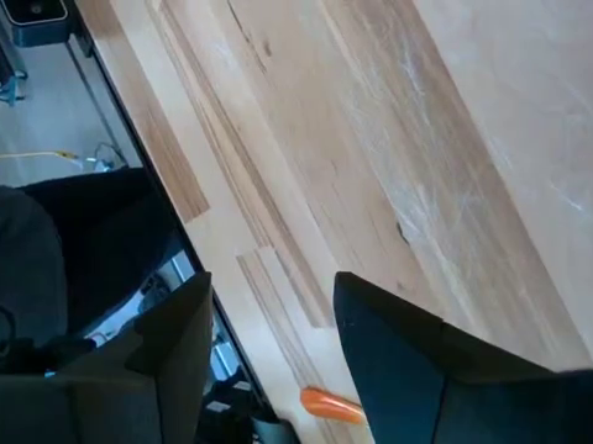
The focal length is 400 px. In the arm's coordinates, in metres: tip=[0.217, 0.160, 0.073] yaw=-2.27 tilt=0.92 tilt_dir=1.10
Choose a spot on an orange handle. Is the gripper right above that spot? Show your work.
Orange handle: pixel (325, 406)
Where the gripper would land: (431, 207)
Offset right in the picture ≈ -0.030 m
Offset up in the picture ≈ -0.159 m
Picture right, in the arm's axes = (cos(yaw), sin(yaw)) = (cos(-2.27), sin(-2.27)) = (-0.644, -0.765)
Picture up, in the arm's axes = (-sin(yaw), cos(yaw)) = (0.765, -0.644)
Move = offset right · picture right + offset up · picture up = -0.030 · (-0.644, -0.765) + (-0.159) · (0.765, -0.644) = (-0.102, 0.125) m
Goal = tip + move = (0.217, 0.160) + (-0.102, 0.125) = (0.115, 0.285) m
Length of the move = √((-0.102)² + 0.125²) = 0.161 m
Lined up (within 0.02 m)? 0.161 ≥ 0.02, so no
